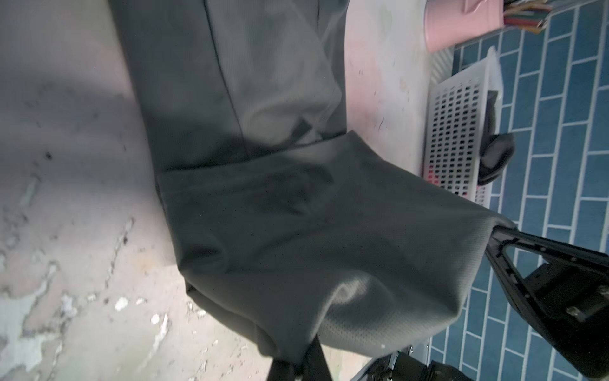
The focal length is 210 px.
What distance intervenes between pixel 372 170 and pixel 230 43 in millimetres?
163

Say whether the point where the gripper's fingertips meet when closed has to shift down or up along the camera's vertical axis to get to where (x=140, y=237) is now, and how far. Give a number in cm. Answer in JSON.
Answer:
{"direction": "up", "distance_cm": 3.2}

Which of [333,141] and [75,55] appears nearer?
[75,55]

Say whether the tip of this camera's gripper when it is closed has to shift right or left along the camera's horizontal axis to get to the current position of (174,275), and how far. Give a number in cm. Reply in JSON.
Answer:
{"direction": "left", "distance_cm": 9.3}

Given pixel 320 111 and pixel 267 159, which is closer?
pixel 267 159

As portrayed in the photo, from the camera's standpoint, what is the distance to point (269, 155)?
187 mm

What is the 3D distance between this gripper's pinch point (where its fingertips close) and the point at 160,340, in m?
0.130

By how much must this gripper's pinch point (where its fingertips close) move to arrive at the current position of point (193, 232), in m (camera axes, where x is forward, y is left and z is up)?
(0.052, 0.070, 0.034)

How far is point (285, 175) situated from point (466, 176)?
42.7cm

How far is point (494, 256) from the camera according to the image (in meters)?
0.175

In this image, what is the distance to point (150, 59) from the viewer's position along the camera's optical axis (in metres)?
0.135

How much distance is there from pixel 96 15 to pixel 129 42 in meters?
0.017

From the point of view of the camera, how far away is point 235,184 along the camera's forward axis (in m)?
0.170

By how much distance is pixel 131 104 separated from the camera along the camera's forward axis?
5.31 inches

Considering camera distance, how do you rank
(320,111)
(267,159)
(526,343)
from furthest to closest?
1. (526,343)
2. (320,111)
3. (267,159)

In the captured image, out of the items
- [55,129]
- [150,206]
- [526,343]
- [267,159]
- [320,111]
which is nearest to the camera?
[55,129]

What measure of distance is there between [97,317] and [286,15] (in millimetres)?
252

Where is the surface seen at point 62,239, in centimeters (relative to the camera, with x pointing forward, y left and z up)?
(12.1, 13.4, -1.7)

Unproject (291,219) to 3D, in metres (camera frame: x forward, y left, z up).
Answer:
(0.173, 0.004, -0.010)

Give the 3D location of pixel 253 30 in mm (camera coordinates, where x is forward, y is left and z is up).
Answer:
(166, 34, 128)

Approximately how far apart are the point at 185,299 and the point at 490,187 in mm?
765

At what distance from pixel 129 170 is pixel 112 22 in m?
0.081

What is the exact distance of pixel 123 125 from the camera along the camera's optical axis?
0.438 ft

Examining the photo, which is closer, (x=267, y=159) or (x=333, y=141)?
(x=267, y=159)

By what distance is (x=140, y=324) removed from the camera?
15.1 centimetres

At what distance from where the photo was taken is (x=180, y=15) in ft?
0.457

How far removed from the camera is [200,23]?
14.5 centimetres
